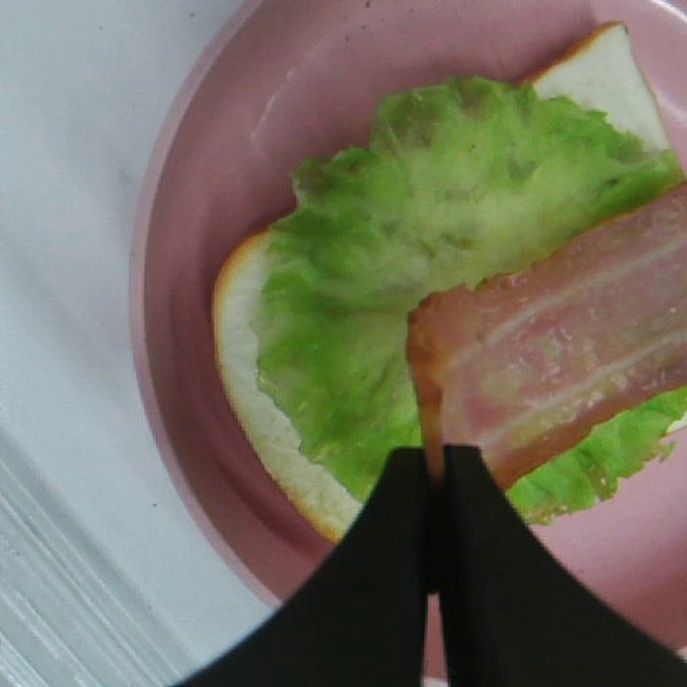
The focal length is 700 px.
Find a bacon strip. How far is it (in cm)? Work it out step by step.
Location: (634, 314)
Edge pixels: (554, 254), (623, 408)
Apparent span = sqrt((623 - 554)**2 + (408 - 254)**2) = 169 px
Real span ~ 3.8 cm
Distance = focal length * real span / apparent span = 700 * 3.8 / 169 = 15.7 cm
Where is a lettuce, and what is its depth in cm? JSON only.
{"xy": [478, 175], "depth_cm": 17.2}
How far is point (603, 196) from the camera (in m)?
0.177
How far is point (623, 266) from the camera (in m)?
0.156
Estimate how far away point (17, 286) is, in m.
0.180
